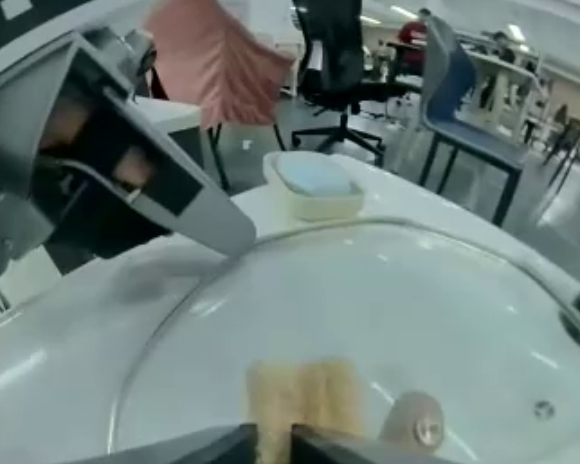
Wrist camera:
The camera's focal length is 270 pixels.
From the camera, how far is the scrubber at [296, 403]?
0.103 metres.
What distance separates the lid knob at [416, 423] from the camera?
0.111 metres.
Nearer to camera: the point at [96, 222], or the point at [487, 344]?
The point at [96, 222].
